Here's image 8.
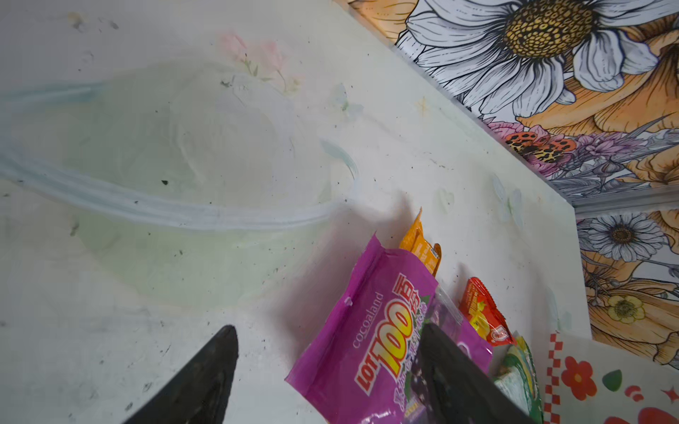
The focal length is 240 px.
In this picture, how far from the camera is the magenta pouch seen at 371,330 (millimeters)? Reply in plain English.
Looks like 169 millimeters.
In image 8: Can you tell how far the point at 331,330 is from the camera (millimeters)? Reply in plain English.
Its depth is about 171 millimeters.
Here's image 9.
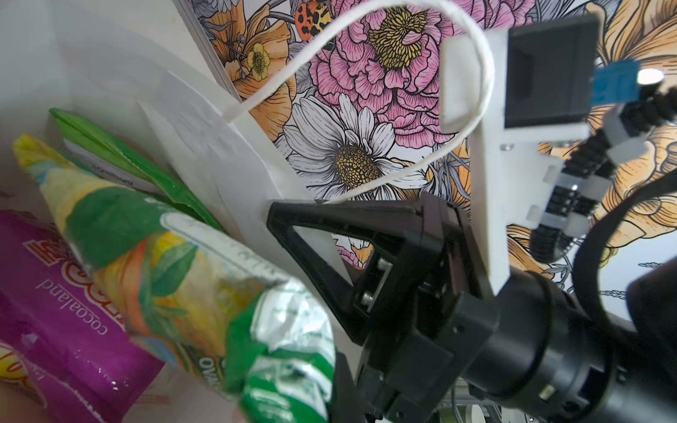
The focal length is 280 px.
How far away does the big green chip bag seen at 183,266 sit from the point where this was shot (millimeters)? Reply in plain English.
Roughly 92 millimeters.
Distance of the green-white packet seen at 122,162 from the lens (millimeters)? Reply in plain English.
Close to 165 millimeters.
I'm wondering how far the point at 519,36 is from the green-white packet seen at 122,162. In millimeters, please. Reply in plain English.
I get 204 millimeters.
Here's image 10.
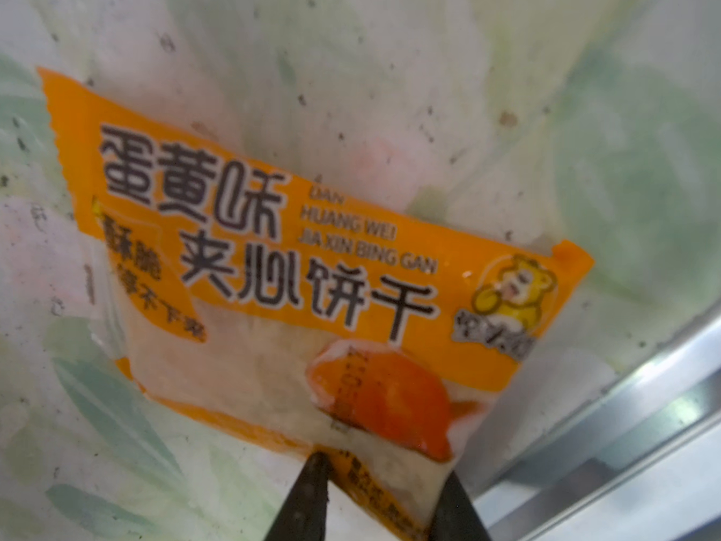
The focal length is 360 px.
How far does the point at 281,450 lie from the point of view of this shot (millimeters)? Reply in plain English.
97 millimeters from the camera.
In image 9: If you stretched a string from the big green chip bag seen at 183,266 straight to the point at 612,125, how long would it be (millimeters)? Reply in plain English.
Estimated: 157 millimeters.
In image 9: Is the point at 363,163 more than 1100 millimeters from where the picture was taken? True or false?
false
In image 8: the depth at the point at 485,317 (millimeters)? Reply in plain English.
I'd say 291 millimeters.
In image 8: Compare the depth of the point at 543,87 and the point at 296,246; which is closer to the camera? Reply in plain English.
The point at 296,246 is closer to the camera.
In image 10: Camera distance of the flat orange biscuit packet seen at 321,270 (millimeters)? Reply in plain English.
73 millimeters, roughly.
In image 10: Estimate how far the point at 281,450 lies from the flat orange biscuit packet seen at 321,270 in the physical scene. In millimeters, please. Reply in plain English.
It's about 52 millimeters.
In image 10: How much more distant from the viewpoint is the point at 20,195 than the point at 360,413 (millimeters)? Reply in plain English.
Something like 23 millimeters.
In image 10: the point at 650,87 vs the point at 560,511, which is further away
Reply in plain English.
The point at 560,511 is more distant.
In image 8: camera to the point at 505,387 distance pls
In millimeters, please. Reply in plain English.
It's about 282 millimeters away.
